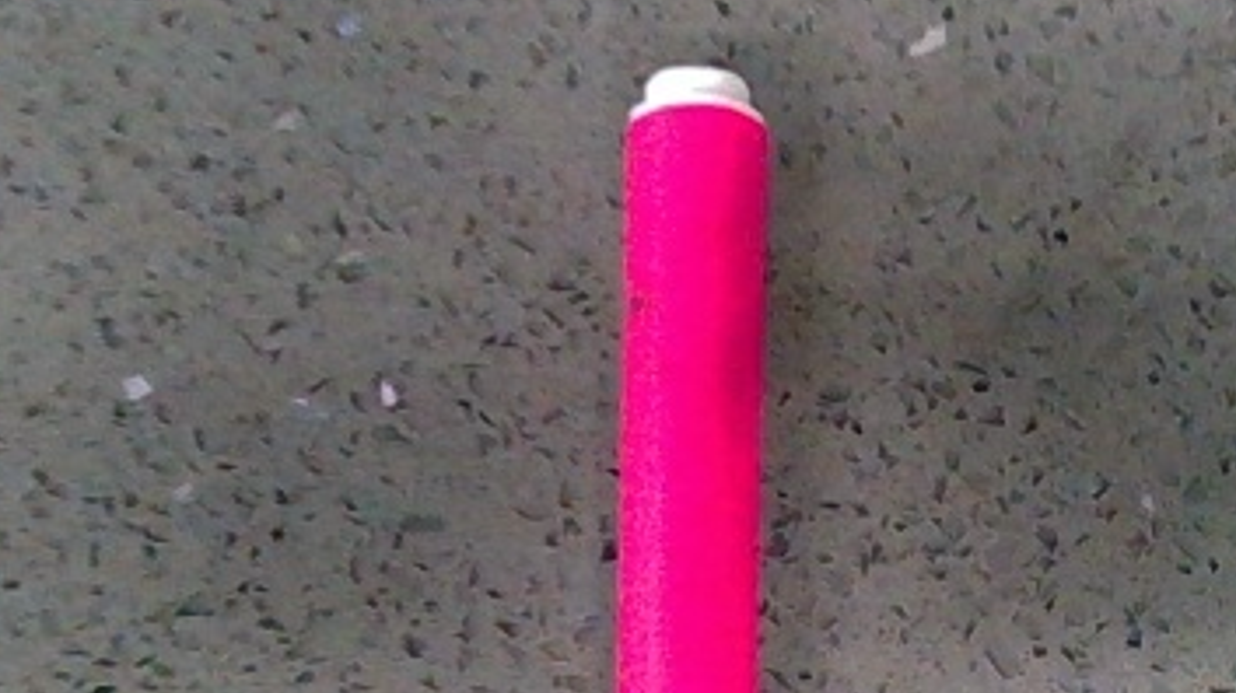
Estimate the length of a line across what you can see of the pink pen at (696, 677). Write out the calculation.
True size: about 1.5 cm
Opposite edges: (620, 676), (757, 678)
Apparent size = sqrt((757 - 620)^2 + (678 - 676)^2) = 137 px
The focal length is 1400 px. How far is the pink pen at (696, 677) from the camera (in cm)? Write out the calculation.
Depth = focal length * true size / apparent size = 1400 * 1.5 / 137 = 15.3 cm
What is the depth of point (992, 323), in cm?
16.5
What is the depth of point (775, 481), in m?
0.16
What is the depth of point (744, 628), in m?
0.15
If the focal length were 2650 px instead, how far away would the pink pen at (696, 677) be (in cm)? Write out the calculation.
Depth = focal length * true size / apparent size = 2650 * 1.5 / 137 = 29.0 cm
